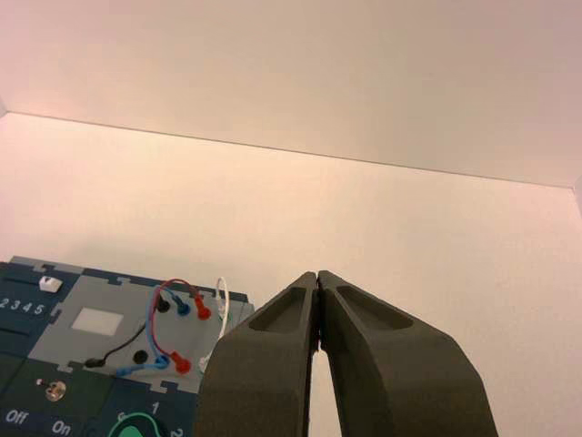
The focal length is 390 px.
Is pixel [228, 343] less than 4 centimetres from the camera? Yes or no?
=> no
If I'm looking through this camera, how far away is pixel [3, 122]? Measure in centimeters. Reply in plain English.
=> Measured from the camera, pixel [3, 122] is 81.5 centimetres away.
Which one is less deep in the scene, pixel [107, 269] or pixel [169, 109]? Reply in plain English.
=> From the camera's viewpoint, the closer of pixel [107, 269] and pixel [169, 109] is pixel [107, 269].
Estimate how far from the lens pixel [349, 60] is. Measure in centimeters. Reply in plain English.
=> In camera coordinates, pixel [349, 60] has a depth of 56.5 centimetres.
